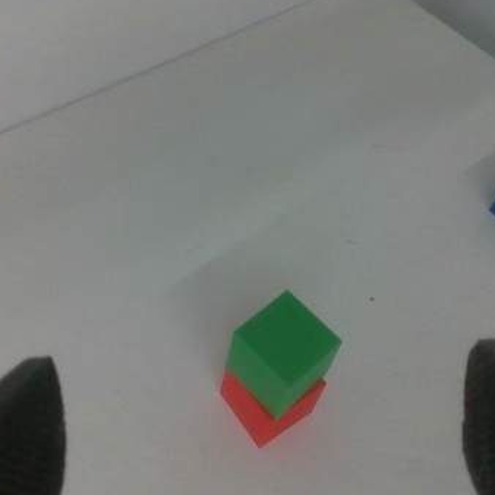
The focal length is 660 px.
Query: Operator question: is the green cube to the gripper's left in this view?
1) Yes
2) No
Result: 2
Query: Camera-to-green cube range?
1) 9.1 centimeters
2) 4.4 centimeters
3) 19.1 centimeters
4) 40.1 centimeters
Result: 4
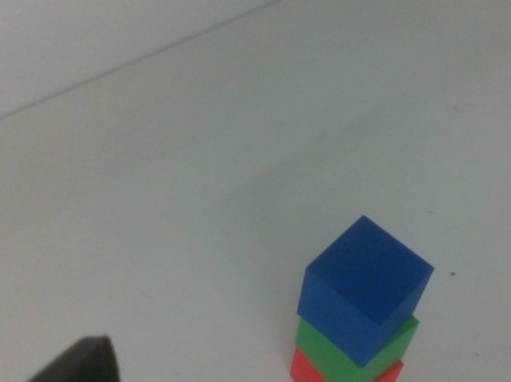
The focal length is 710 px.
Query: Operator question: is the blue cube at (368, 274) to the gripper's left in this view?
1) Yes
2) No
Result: 2
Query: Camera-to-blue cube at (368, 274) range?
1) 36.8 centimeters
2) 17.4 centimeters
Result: 1
